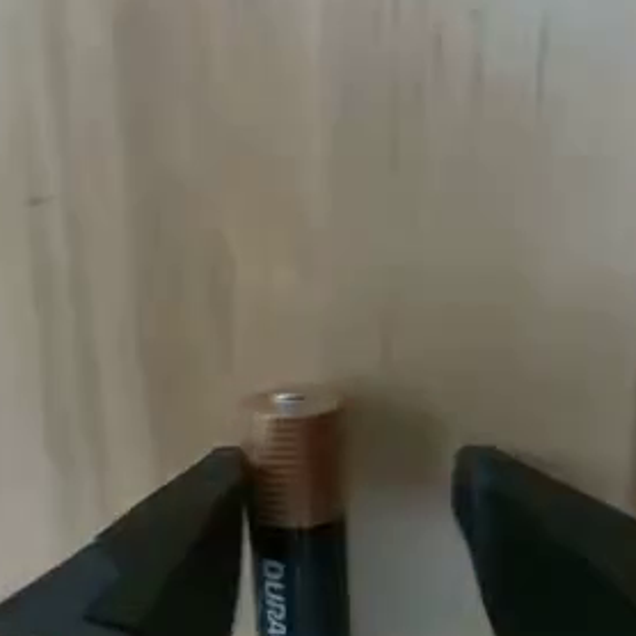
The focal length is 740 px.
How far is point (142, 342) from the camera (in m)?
0.104
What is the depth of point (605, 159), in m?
0.090
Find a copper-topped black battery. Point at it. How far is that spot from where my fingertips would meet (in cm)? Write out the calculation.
Where the fingertips would meet: pixel (368, 483), depth ≈ 11.0 cm
Copper-topped black battery: pixel (296, 559), depth ≈ 9.5 cm
Forward = object depth − fingertip depth = 9.5 − 11.0 = -1.5 cm
Right of the fingertips ≈ -1.1 cm
Down from the fingertips ≈ 0.7 cm
Total distance = √(forward² + right² + down²) = √((-1.5)² + (-1.1)² + 0.7²) = 2.0 cm
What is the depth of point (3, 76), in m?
0.097
